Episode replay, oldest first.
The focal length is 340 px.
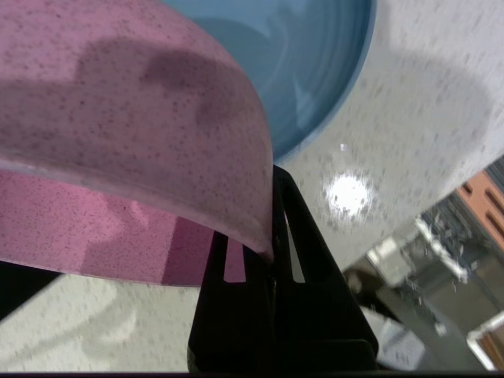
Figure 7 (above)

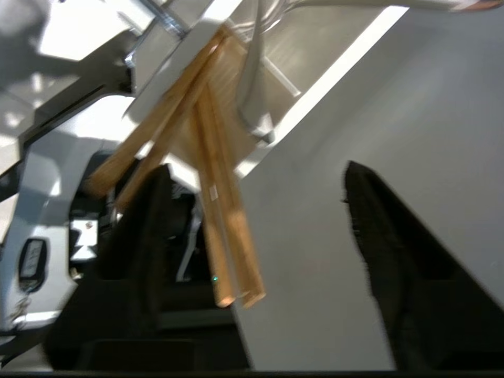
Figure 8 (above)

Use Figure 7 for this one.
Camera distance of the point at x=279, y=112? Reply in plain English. The photo places the point at x=279, y=112 at a depth of 196 millimeters.
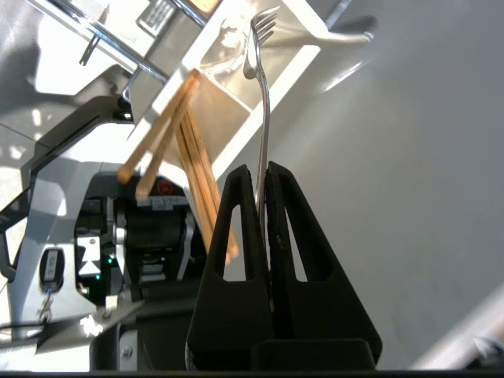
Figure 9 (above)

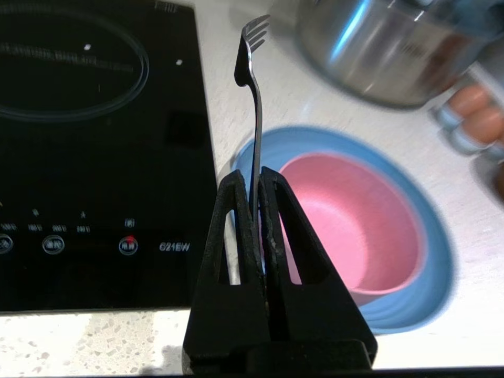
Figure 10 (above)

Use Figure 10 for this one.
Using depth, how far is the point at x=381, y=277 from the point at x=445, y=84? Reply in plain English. The estimated distance from the point at x=445, y=84 to the point at x=381, y=277 is 318 millimeters.
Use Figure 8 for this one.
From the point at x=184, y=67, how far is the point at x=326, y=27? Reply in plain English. The 3D distance between the point at x=184, y=67 and the point at x=326, y=27 comes to 93 millimeters.
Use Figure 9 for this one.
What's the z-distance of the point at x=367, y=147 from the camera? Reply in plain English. Measured from the camera, the point at x=367, y=147 is 262 millimeters away.
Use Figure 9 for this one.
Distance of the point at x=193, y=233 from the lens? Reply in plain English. Seen from the camera, the point at x=193, y=233 lies at a depth of 702 millimeters.
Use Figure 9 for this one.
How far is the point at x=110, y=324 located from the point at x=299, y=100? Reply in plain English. In the real scene, the point at x=110, y=324 and the point at x=299, y=100 are separated by 297 millimeters, point to point.
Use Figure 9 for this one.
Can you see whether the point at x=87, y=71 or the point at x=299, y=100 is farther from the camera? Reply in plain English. Measured from the camera, the farther of the point at x=87, y=71 and the point at x=299, y=100 is the point at x=87, y=71.
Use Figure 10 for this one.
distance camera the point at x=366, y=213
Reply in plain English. The camera is separated from the point at x=366, y=213 by 305 millimeters.
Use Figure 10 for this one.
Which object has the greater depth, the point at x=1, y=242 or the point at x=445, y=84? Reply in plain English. Measured from the camera, the farther of the point at x=1, y=242 and the point at x=445, y=84 is the point at x=445, y=84.
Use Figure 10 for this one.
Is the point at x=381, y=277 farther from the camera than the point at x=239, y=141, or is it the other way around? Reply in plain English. Measured from the camera, the farther of the point at x=381, y=277 and the point at x=239, y=141 is the point at x=239, y=141.
